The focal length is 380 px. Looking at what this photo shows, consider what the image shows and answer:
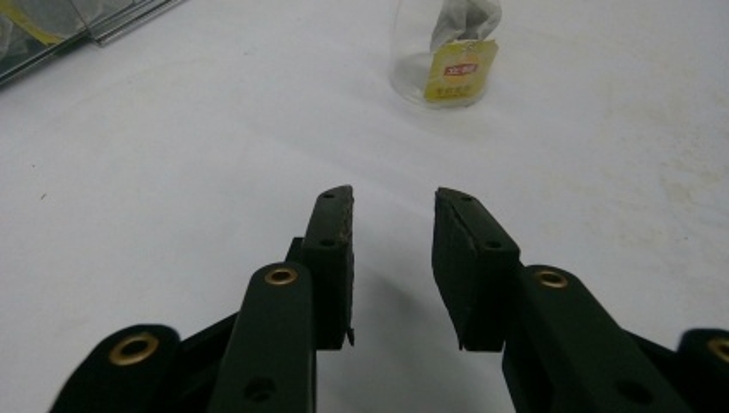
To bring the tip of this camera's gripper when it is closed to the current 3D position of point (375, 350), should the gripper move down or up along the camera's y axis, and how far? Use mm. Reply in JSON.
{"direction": "down", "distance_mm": 36}

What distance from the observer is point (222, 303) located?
0.391 feet

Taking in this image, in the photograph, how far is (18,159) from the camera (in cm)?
15.5

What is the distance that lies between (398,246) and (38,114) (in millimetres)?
176

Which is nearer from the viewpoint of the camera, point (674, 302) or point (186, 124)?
point (674, 302)

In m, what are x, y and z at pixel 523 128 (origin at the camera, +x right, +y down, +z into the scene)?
(0.072, -0.035, 0.167)

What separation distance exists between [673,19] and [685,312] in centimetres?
20.0

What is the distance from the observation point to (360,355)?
110mm

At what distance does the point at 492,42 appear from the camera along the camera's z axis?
5.94 inches

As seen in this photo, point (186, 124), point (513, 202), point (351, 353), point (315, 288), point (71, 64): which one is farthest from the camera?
point (71, 64)

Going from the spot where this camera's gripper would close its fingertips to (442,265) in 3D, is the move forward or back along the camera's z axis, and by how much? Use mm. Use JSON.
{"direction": "back", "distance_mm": 19}

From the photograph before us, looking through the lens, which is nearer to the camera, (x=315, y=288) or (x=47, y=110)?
(x=315, y=288)

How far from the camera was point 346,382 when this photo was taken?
0.106m

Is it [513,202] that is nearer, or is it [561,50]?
[513,202]

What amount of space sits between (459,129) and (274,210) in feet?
0.290

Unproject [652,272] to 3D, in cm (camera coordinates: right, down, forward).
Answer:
(9.8, 2.3, 12.6)

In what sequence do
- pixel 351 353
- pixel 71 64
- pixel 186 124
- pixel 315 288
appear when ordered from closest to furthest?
pixel 315 288 < pixel 351 353 < pixel 186 124 < pixel 71 64

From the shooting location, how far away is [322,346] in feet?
0.255

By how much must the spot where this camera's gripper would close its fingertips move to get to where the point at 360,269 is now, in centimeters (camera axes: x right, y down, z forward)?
(-1.0, 1.5, 1.4)

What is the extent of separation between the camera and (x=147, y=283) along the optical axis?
0.123 metres

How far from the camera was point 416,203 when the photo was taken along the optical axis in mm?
143

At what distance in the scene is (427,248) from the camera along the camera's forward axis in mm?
131

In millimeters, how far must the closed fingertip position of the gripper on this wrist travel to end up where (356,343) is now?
36

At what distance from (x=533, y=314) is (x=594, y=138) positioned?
0.134m

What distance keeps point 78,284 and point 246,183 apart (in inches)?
2.55

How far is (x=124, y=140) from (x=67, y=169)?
0.079 ft

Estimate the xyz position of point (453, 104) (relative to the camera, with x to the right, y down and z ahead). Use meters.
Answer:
(0.042, -0.048, 0.175)
